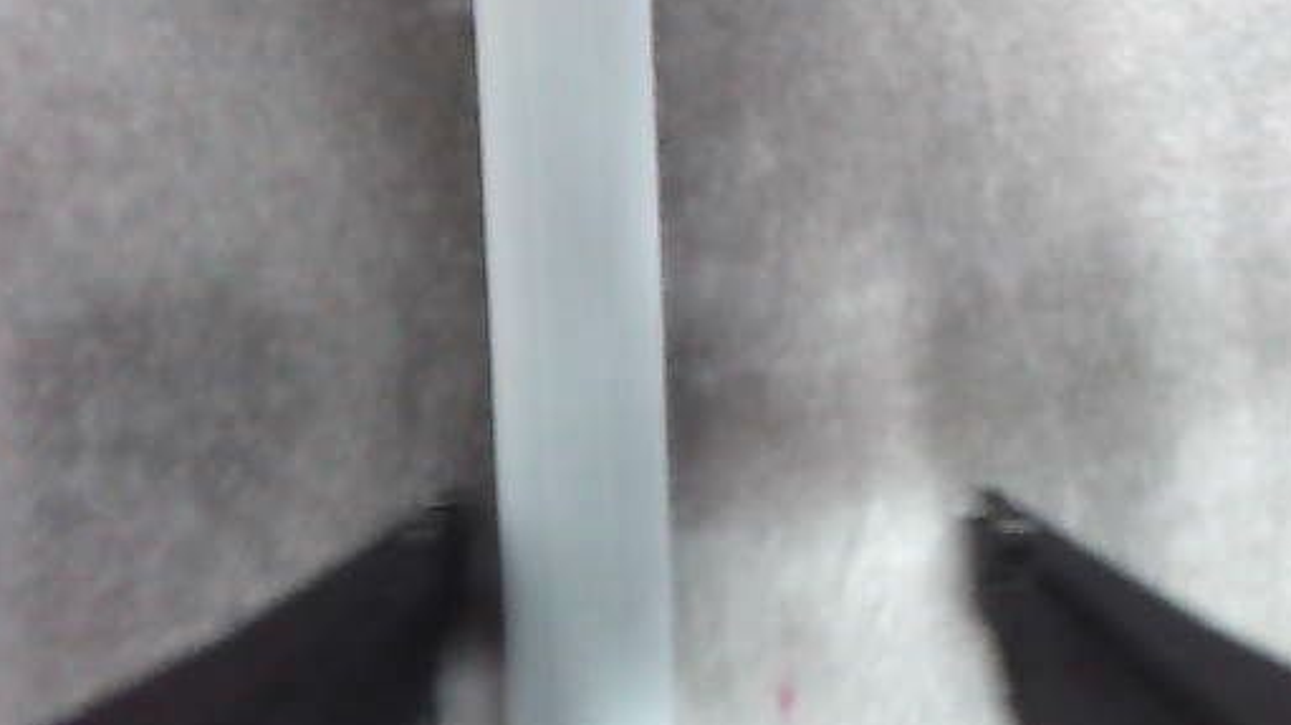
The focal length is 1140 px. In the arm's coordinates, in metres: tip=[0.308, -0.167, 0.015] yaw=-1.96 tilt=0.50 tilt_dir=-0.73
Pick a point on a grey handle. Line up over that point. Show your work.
Grey handle: at (567, 327)
Going straight down, the gripper lands at: (709, 527)
Offset right in the picture ≈ -0.018 m
Offset up in the picture ≈ 0.023 m
Picture right, in the arm's axes = (cos(yaw), sin(yaw)) = (cos(-1.96), sin(-1.96)) = (-0.379, -0.925)
Picture up, in the arm's axes = (-sin(yaw), cos(yaw)) = (0.925, -0.379)
Move = offset right · picture right + offset up · picture up = -0.018 · (-0.379, -0.925) + 0.023 · (0.925, -0.379) = (0.028, 0.008) m
Goal = tip + move = (0.308, -0.167) + (0.028, 0.008) = (0.336, -0.159) m
Length of the move = √(0.028² + 0.008²) = 0.029 m
Lined up to begin with (within 0.02 m)? 0.029 ≥ 0.02, so no
